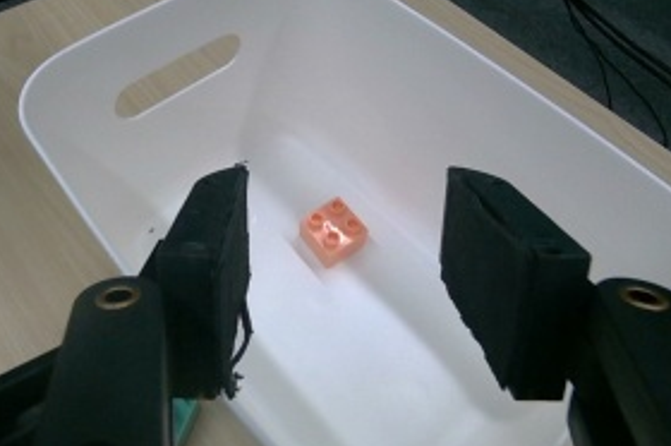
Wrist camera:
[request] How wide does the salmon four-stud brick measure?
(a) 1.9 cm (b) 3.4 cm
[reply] b
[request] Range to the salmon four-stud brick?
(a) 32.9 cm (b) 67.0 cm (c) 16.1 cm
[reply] a
